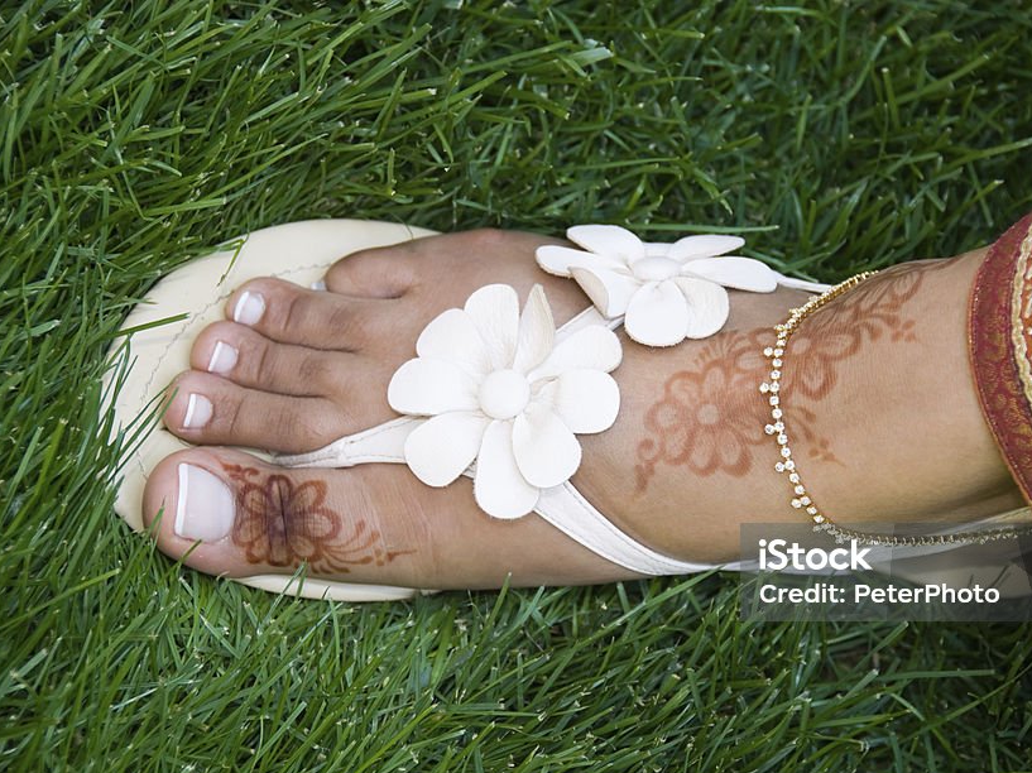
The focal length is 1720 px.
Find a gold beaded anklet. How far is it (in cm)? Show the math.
Location: (788, 454)
Edge pixels: (776, 327), (897, 545)
Size in the image = sqrt((897 - 776)**2 + (545 - 327)**2) = 249 px
Real size ~ 6.0 cm
Distance = focal length * real size / size in the image = 1720 * 6.0 / 249 = 41.4 cm
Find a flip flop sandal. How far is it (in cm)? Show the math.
Location: (459, 375)
Edge pixels: (104, 382), (1002, 518)
Size in the image = sqrt((1002 - 104)**2 + (518 - 382)**2) = 908 px
Real size ~ 22.6 cm
Distance = focal length * real size / size in the image = 1720 * 22.6 / 908 = 42.8 cm
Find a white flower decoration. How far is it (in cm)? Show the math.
Location: (658, 278)
Edge pixels: (537, 258), (769, 291)
Size in the image = sqrt((769 - 537)**2 + (291 - 258)**2) = 234 px
Real size ~ 5.9 cm
Distance = focal length * real size / size in the image = 1720 * 5.9 / 234 = 43.4 cm
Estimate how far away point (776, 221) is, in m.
0.47
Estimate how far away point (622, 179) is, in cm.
46.6
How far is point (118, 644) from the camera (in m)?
0.40
